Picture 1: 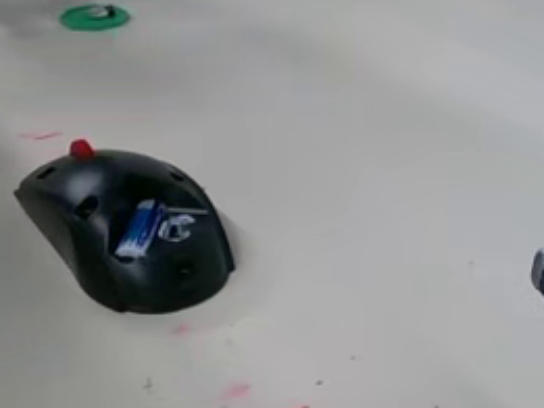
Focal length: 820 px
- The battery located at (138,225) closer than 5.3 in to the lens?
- no
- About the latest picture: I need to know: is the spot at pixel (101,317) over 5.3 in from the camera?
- yes
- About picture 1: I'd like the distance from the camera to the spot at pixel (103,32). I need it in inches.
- 21.5 in
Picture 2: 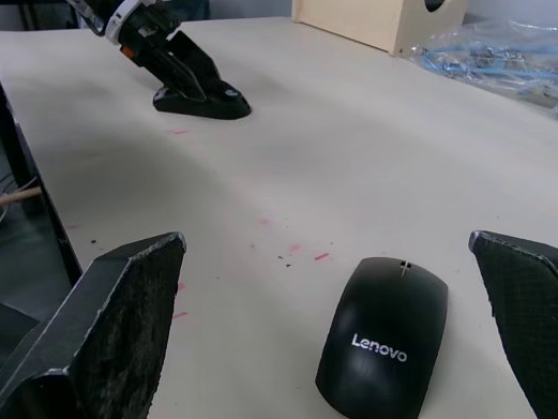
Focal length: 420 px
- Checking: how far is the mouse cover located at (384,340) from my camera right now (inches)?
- 7.4 in
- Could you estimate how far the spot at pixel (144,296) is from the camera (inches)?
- 3.1 in
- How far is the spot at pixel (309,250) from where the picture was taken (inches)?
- 10.9 in
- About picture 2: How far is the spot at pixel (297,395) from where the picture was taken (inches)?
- 7.5 in
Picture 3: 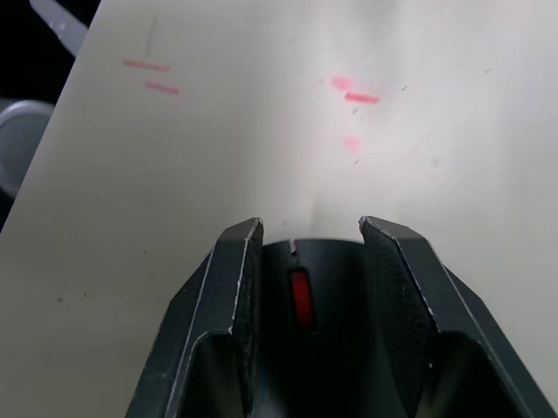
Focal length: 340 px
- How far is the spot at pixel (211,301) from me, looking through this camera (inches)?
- 2.5 in
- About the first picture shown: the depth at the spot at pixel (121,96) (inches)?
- 17.8 in
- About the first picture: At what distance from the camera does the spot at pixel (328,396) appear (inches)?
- 10.0 in
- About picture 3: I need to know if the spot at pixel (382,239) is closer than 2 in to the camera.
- no
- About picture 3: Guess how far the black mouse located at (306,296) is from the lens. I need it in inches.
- 3.7 in
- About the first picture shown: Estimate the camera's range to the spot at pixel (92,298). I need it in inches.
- 11.5 in
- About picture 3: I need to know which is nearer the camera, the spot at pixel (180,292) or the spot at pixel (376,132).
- the spot at pixel (180,292)
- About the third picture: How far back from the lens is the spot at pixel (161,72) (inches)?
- 5.8 in
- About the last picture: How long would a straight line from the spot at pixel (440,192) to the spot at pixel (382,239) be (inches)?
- 2.3 in
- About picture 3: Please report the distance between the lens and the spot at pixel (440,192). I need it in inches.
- 5.0 in
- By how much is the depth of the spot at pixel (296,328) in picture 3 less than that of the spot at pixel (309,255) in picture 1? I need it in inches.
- 9.1 in
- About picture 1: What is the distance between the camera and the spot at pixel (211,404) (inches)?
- 9.8 in
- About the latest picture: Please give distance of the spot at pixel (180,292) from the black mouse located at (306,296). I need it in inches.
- 1.5 in
